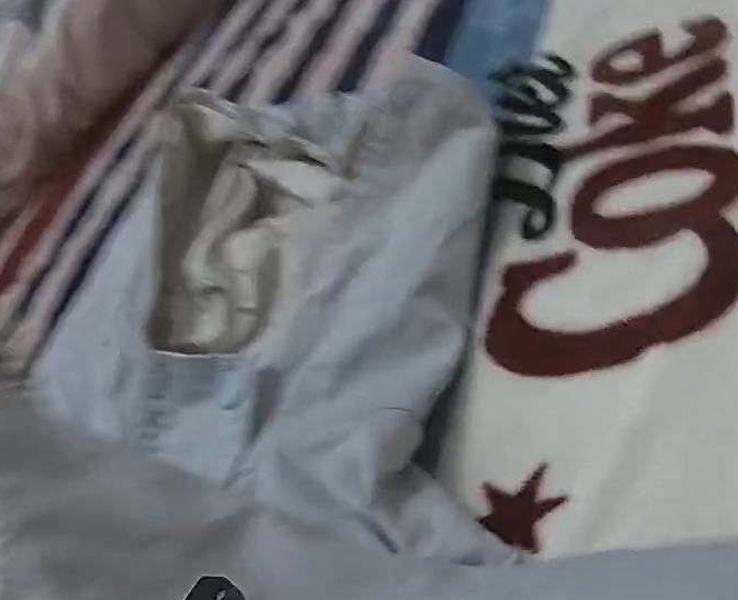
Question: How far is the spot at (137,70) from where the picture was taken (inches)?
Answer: 29.8

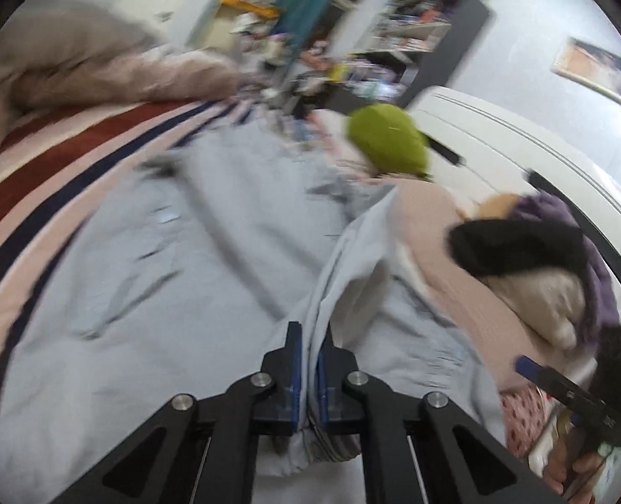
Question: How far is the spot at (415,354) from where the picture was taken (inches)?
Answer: 10.4

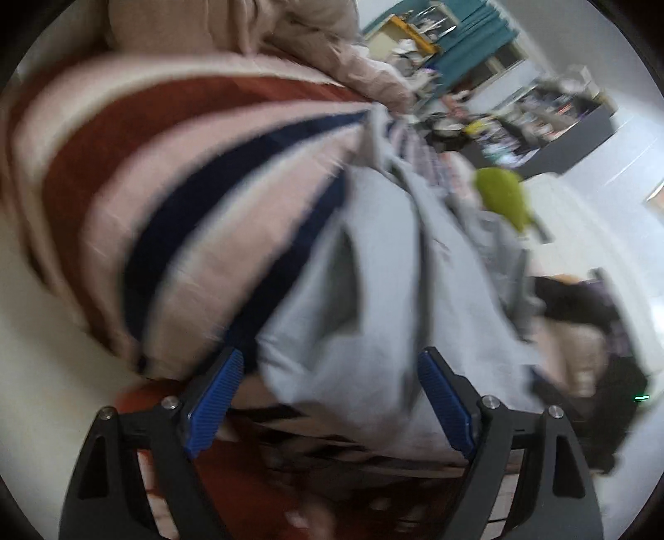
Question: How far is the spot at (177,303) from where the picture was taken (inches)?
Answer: 4.3

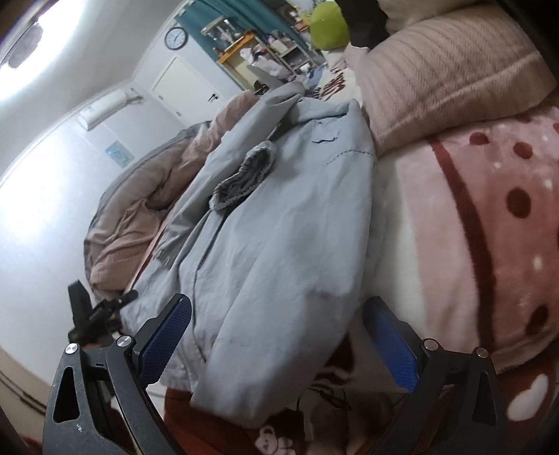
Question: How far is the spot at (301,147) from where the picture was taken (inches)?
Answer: 10.1

